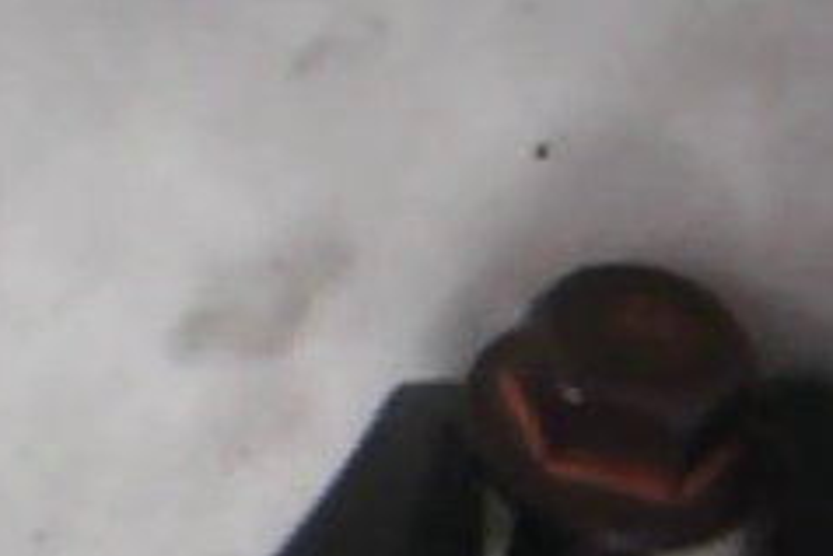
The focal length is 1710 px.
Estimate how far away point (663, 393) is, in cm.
10.7
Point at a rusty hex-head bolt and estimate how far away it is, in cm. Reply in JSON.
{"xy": [614, 396], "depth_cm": 10.7}
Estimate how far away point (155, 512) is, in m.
0.14
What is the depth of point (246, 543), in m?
0.13
